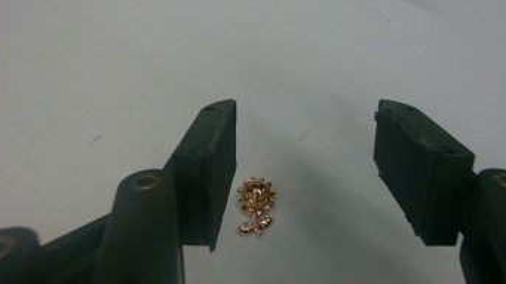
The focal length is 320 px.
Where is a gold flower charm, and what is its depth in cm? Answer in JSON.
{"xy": [257, 204], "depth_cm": 12.7}
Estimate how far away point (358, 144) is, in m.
0.139
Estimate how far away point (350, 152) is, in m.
0.138
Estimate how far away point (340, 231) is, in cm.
12.3
